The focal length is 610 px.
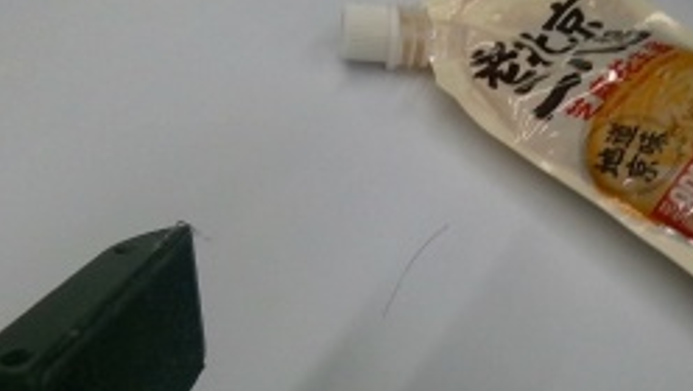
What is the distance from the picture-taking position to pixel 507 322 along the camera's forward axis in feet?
0.469

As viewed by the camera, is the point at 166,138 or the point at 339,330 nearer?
the point at 339,330

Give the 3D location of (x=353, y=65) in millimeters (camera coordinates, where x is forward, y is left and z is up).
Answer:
(199, -3, 42)

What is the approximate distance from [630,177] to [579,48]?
5.2 centimetres

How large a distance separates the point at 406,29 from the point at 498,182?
5.7 centimetres

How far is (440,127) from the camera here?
0.181 meters

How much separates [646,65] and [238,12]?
13.5 cm

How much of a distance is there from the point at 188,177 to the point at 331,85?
0.053m

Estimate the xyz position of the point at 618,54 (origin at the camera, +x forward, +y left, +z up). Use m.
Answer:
(0.177, -0.082, 0.043)

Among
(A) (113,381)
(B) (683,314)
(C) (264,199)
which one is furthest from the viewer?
(C) (264,199)

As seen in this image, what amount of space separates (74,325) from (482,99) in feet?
0.448

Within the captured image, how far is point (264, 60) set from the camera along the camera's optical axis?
20.2 centimetres

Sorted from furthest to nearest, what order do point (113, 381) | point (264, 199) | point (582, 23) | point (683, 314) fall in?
point (582, 23), point (264, 199), point (683, 314), point (113, 381)

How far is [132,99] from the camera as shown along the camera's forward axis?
19.3 centimetres

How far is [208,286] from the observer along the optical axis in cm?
15.4

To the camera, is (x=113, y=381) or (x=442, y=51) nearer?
(x=113, y=381)

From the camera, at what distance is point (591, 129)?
0.530ft

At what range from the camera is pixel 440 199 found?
0.544ft

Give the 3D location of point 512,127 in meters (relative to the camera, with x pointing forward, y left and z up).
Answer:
(0.171, -0.048, 0.020)

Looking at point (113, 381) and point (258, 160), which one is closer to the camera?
point (113, 381)

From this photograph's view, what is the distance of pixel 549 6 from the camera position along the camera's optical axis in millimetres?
201

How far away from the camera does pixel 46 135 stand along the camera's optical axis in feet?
0.608

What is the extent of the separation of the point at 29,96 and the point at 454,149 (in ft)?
0.426
